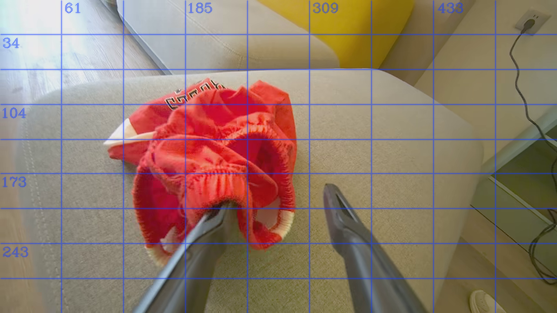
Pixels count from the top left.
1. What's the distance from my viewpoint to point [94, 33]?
108.9cm
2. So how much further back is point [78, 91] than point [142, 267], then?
11.7cm
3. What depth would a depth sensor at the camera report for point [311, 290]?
16.9cm
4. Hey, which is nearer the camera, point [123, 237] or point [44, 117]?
Point [123, 237]
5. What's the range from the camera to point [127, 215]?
17.6cm
